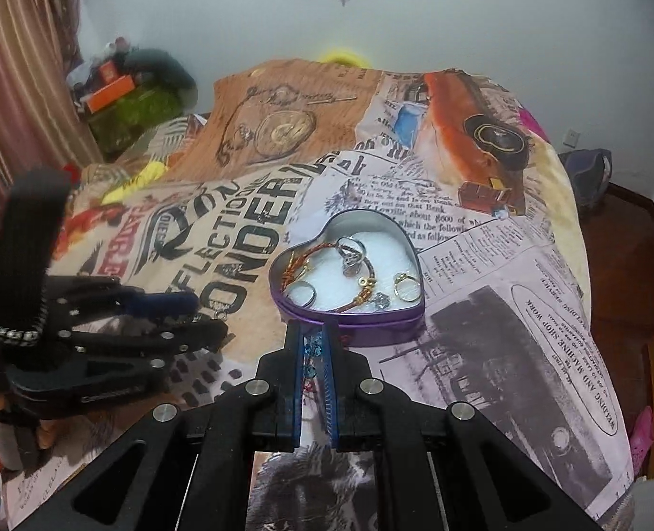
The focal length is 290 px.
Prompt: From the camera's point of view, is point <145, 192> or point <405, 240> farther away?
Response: point <145, 192>

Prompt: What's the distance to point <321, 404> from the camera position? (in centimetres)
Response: 15

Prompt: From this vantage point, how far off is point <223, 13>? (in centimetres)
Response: 98

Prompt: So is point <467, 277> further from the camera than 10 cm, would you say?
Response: Yes.

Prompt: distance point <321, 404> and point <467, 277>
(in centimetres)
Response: 13

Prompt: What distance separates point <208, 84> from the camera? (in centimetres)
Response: 133

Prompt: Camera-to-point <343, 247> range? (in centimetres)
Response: 20

